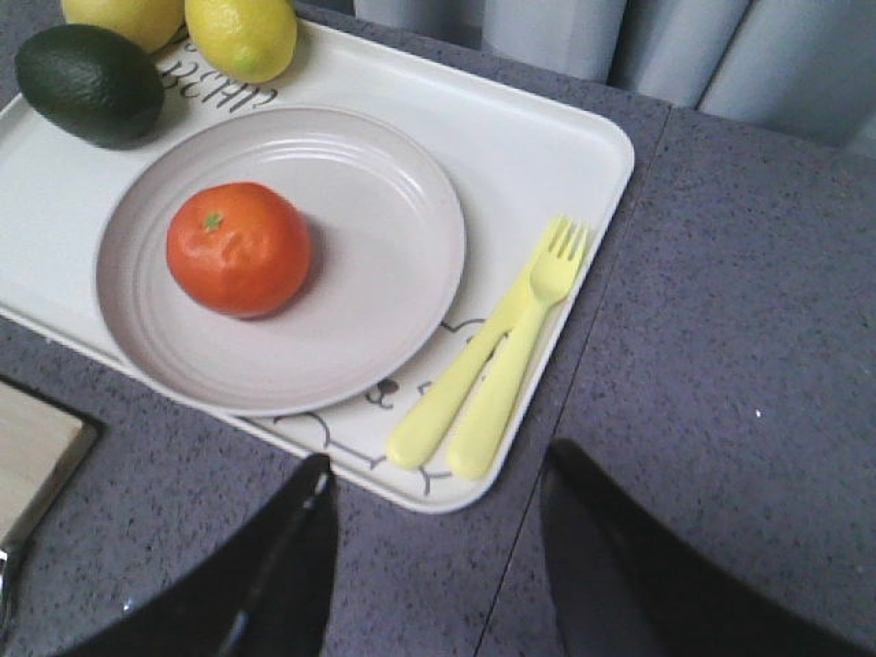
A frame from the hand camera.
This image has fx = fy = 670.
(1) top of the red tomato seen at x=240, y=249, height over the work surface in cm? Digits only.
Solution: 6.4
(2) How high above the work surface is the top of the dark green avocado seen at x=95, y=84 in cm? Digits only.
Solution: 6.7
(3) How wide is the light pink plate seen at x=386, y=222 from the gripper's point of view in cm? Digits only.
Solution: 19.7
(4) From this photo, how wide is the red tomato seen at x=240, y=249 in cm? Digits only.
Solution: 6.9
